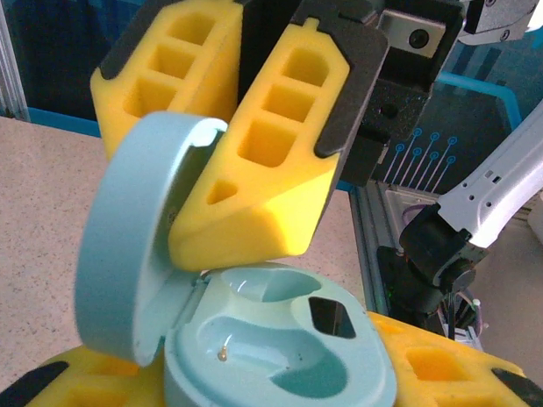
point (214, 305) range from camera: 66 millimeters
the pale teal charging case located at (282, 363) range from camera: 61 millimeters
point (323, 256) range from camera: 520 millimeters
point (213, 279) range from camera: 78 millimeters
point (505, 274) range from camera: 587 millimeters
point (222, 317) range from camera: 63 millimeters
